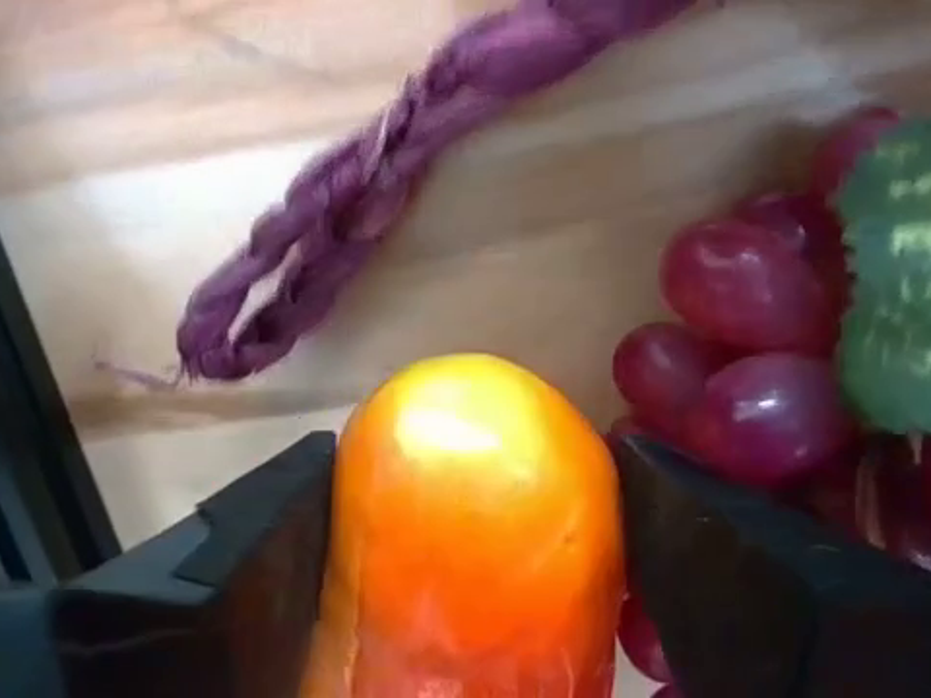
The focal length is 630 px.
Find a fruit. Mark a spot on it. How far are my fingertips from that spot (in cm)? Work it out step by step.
Where the fingertips would meet: at (487, 463), depth ≈ 11.0 cm
Fruit: at (474, 563), depth ≈ 8.6 cm
Ahead = object depth − fingertip depth = 8.6 − 11.0 = -2.4 cm
Right of the fingertips ≈ -0.4 cm
Down from the fingertips ≈ 1.0 cm
Total distance = √(ahead² + right² + down²) = √((-2.4)² + (-0.4)² + 1.0²) = 2.6 cm
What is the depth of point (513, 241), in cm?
12.4
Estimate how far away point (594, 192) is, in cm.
11.9
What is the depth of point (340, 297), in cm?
13.3
